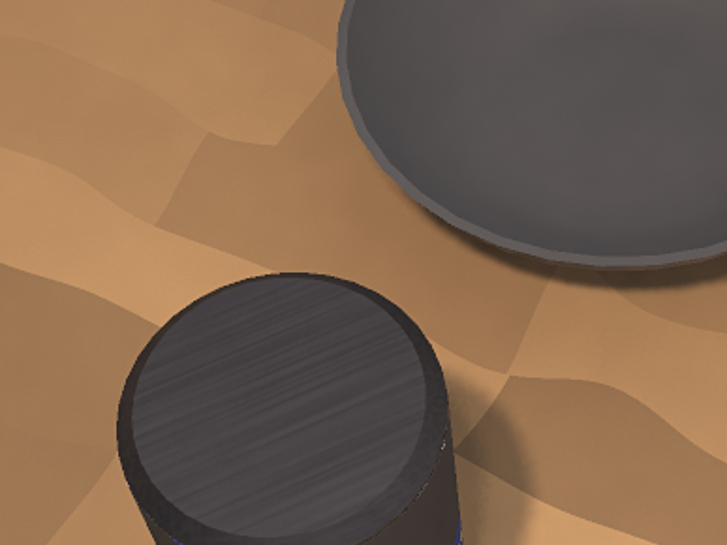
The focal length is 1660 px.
Question: Compared with the bowl seen at (620,53), is the surface at (352,427) closer to the camera?
Answer: yes

Question: Report the depth value at the surface at (309,504). [cm] Just the number.
Answer: 31.1

Question: Which one is less deep in the scene, the surface at (662,70) or the can seen at (305,502)?
Answer: can seen at (305,502)

Question: Does the surface at (615,185) lie farther from the camera than the surface at (224,316)?
Answer: yes

Question: Camera distance of the surface at (126,389)? [cm] Just the number.
Answer: 33.2

Question: distance camera the surface at (416,389)
[cm] Just the number.
Answer: 32.2

